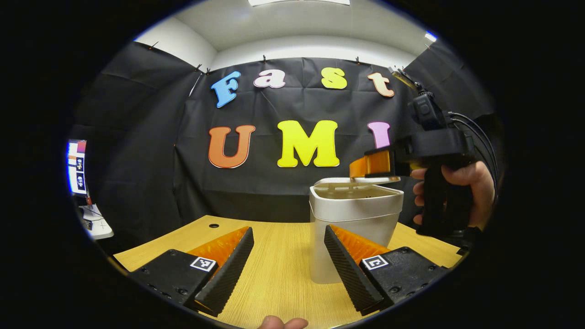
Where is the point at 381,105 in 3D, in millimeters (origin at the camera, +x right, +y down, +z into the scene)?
(642, -505, 801)

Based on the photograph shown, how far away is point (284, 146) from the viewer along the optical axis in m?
0.830

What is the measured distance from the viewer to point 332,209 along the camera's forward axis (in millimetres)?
226

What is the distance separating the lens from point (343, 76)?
877 mm

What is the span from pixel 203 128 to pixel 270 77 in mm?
637

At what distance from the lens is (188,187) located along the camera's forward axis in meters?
0.783

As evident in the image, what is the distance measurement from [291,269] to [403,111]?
3.983ft

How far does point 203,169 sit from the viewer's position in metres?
0.802

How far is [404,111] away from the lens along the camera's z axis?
74.2 cm

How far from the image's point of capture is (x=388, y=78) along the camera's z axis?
777 millimetres

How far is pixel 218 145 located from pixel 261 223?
1.946 ft

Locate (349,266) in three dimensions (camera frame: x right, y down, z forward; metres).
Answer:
(0.040, 0.077, 0.073)

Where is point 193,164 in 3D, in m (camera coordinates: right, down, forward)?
(-0.618, -0.026, 0.780)

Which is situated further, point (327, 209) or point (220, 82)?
point (220, 82)

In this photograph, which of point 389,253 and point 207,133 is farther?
point 207,133

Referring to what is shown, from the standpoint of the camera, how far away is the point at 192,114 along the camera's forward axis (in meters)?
0.811

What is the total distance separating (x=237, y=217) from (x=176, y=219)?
1.555 feet

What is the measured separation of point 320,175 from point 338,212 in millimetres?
590

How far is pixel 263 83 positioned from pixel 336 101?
21.11 inches

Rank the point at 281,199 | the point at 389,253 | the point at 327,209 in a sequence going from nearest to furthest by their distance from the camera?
the point at 389,253
the point at 327,209
the point at 281,199

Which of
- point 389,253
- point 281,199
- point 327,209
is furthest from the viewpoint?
point 281,199

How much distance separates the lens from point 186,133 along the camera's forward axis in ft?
2.583
